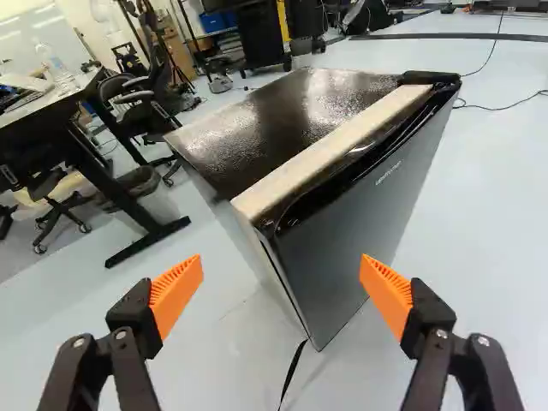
In this picture, how far from the camera is the pale strip @ [325, 150]?
(A) 302 millimetres
(B) 626 millimetres
Answer: A
Which has the larger distance to the camera, the fridge door @ [364, 222] or pixel [403, 40]?
(A) the fridge door @ [364, 222]
(B) pixel [403, 40]
Answer: B
How much farther than pixel [203, 148] is pixel [298, 38] from the camera?
(A) 1724 millimetres
(B) 3143 millimetres
Answer: B
From where this photo was taken, how far away is pixel [403, 205]?
(A) 734 millimetres
(B) 506 millimetres
(C) 1063 millimetres
(D) 349 millimetres
Answer: B
What's the camera's distance to pixel [151, 251]?
(A) 3499 millimetres
(B) 815 millimetres
(C) 1325 millimetres
(D) 2153 millimetres
Answer: C
Say the depth of pixel [157, 47].
(A) 646 millimetres
(B) 2560 millimetres
(C) 324 millimetres
(D) 1286 millimetres
Answer: D
What is the distance between the camera and pixel [463, 310]?
(A) 804 millimetres
(B) 361 millimetres
(C) 242 millimetres
(D) 539 millimetres
Answer: A
